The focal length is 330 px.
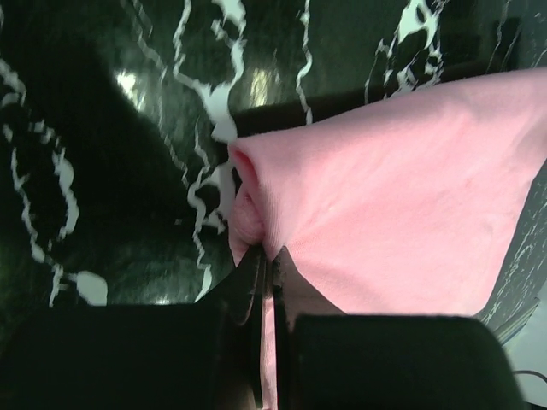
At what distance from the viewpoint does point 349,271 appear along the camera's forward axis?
176 mm

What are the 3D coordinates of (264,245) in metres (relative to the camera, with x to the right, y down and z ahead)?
(-0.004, 0.014, 0.123)

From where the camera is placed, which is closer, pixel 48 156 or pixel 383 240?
pixel 48 156

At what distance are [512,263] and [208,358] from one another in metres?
0.516

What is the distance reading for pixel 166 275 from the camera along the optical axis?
0.133 meters

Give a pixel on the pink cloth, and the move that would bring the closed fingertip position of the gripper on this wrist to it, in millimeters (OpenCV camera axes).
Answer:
(385, 196), offset (55, -25, 12)

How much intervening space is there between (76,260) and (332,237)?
103mm

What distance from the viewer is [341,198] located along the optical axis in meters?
0.141

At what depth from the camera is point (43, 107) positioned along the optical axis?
0.086m

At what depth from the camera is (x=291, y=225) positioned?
125mm

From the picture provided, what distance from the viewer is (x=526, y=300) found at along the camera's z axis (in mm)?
632

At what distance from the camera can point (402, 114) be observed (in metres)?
0.143

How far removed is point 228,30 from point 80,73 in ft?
0.149

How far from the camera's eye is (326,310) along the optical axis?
77mm

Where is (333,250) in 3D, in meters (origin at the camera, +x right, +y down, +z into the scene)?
(0.028, 0.020, 0.161)

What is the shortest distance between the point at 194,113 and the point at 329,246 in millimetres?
86

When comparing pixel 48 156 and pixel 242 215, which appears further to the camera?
pixel 242 215

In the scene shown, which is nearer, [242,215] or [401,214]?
[242,215]
